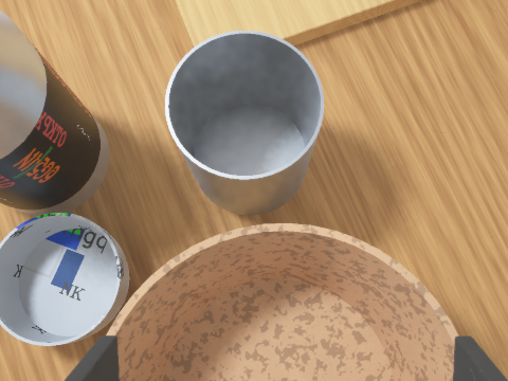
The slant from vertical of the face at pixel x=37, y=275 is 90 degrees.
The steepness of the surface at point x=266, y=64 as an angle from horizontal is 89 degrees.
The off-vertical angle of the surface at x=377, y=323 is 15 degrees.
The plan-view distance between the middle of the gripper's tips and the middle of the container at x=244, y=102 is 3.5 inches.
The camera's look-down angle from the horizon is 77 degrees.
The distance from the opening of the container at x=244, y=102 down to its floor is 2.5 inches.
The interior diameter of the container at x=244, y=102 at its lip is 2.1 inches.
